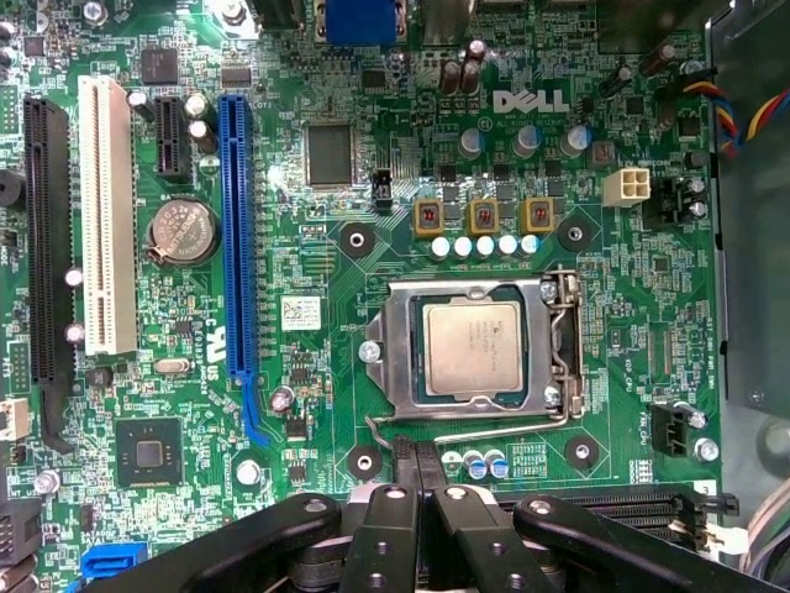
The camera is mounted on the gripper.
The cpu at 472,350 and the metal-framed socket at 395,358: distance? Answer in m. 0.026 m.
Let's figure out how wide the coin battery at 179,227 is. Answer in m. 0.023 m.
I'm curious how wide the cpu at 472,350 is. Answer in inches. 1.3 in.
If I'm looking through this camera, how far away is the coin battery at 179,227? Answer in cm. 15.8 cm.
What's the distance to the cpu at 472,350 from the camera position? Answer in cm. 16.2 cm.
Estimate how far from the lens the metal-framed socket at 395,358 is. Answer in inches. 6.5 in.
